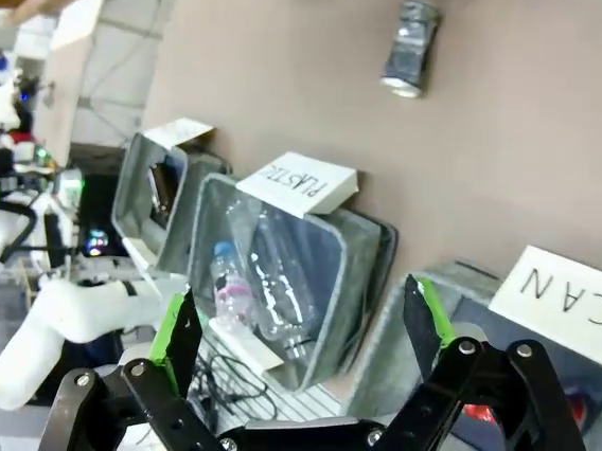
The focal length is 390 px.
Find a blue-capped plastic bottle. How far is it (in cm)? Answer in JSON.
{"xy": [234, 302], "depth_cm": 52.7}
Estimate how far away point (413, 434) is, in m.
0.08
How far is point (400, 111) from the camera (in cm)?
45.7
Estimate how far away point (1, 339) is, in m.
3.18
